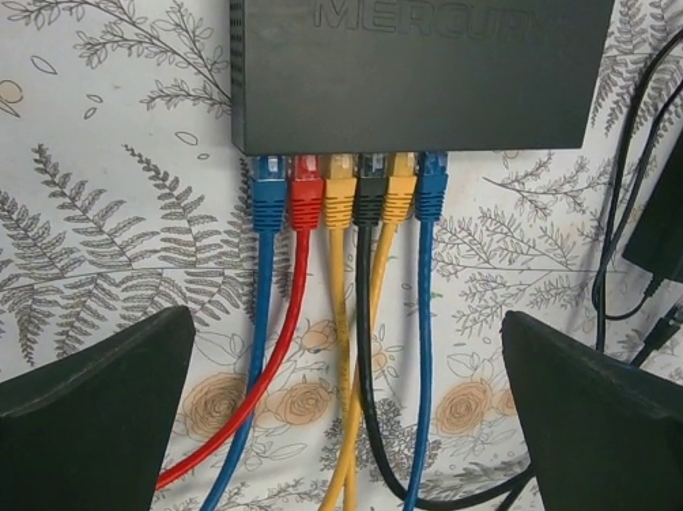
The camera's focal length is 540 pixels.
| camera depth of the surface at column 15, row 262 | 20 centimeters |
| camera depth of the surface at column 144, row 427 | 12 centimeters |
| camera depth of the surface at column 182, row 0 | 19 centimeters |
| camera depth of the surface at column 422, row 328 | 27 centimeters |
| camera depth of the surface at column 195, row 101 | 20 centimeters |
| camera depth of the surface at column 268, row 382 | 24 centimeters |
